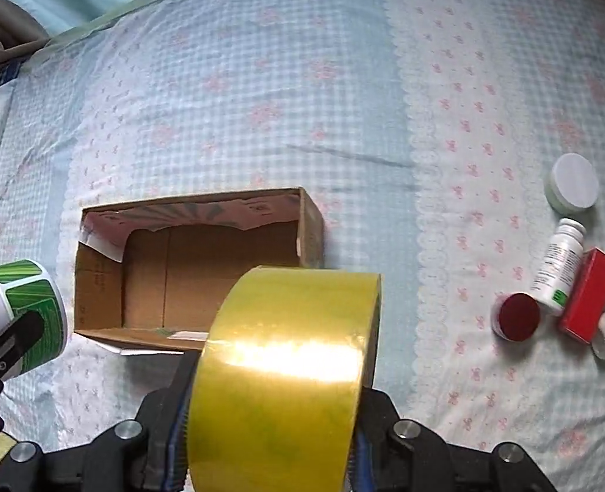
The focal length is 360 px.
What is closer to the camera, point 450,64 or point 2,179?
point 450,64

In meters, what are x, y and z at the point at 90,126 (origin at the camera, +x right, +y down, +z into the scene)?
(-0.407, -0.244, 0.591)

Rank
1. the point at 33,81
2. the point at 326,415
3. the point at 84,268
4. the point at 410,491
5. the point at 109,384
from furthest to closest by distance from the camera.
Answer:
the point at 33,81 → the point at 109,384 → the point at 84,268 → the point at 326,415 → the point at 410,491

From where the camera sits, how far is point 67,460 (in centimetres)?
5.9

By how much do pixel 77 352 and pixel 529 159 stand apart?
75.2 centimetres

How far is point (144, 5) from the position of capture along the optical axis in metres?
0.608

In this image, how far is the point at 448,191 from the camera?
1.359 ft

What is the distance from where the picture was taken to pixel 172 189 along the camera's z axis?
511 millimetres

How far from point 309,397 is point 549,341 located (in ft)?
1.365

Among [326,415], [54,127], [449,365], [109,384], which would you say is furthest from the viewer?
[54,127]

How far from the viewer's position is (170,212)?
43.2 cm

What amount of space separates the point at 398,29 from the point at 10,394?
3.325ft

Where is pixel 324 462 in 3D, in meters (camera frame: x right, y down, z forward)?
(0.006, 0.050, 0.073)

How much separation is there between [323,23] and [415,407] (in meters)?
0.560

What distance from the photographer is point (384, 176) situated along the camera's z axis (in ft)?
1.435

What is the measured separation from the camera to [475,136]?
0.413 metres

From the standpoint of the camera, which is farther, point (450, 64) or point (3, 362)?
point (450, 64)

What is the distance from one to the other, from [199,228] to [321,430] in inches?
17.30

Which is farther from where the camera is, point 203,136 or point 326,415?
point 203,136

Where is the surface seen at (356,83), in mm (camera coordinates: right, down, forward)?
(79, -226, 465)

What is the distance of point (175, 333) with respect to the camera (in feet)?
1.326

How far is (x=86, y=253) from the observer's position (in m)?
0.433

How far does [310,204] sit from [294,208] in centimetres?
3.4
